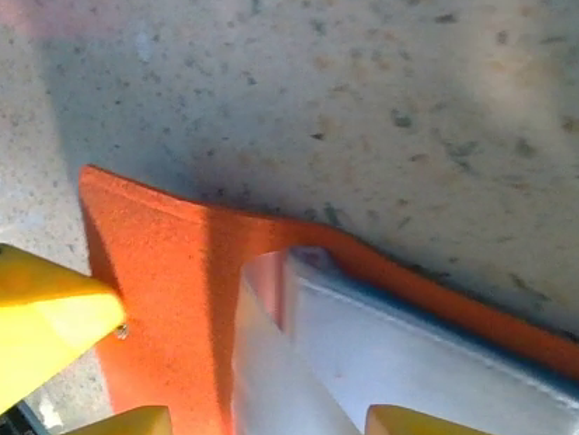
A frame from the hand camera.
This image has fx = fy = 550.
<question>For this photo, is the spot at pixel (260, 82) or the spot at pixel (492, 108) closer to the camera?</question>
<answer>the spot at pixel (492, 108)</answer>
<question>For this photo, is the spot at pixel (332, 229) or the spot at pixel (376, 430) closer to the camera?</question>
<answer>the spot at pixel (376, 430)</answer>
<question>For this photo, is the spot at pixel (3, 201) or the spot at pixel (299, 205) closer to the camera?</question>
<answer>the spot at pixel (299, 205)</answer>
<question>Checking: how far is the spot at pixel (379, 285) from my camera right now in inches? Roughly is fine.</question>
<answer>4in</answer>
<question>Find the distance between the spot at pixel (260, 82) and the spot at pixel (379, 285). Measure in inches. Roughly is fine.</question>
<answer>2in</answer>
